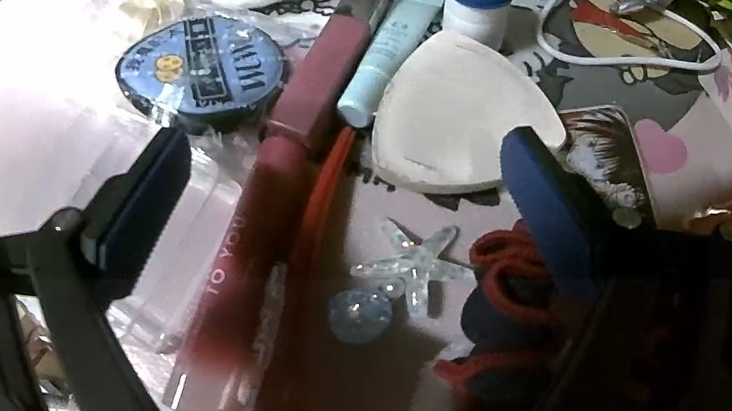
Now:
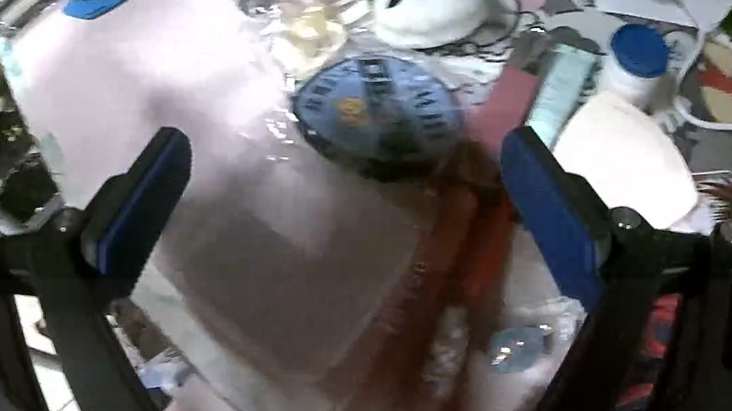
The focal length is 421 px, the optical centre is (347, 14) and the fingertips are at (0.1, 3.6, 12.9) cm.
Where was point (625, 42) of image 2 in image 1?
out of view
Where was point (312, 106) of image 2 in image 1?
[132, 66]
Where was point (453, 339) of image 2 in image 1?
[271, 300]
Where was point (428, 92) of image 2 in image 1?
[249, 45]
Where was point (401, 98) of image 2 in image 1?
[219, 52]
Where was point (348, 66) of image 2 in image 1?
[175, 28]
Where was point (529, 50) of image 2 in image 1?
out of view
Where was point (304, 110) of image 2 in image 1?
[124, 70]
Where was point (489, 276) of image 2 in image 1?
[319, 231]
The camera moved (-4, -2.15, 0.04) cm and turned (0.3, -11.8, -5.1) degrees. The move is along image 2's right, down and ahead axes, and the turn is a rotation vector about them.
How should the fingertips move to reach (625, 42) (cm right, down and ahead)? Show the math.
In image 1: out of view, so can't triangulate
Depth by eye ≈ 15.5 cm
Right of the camera ≈ 12.2 cm
Down from the camera ≈ 1.2 cm
Offset = (right, down, depth) - fingertips = (12.2, 1.2, 15.5) - (0.1, 3.6, 12.9) = (12.1, -2.4, 2.6) cm
Between the fingers? no
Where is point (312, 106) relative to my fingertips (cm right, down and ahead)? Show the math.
In image 1: (132, 66)
Lens distortion: too large to triangulate
Depth by eye ≈ 16.3 cm
Right of the camera = (x - centre x) × depth / focal length = (312 - 347) × 16.3 / 421 = -1.4 cm
Down from the camera = (y - centre y) × depth / focal length = (106 - 14) × 16.3 / 421 = 3.6 cm
Offset = (right, down, depth) - fingertips = (-1.4, 3.6, 16.3) - (0.1, 3.6, 12.9) = (-1.5, 0.0, 3.4) cm
Between the fingers? no
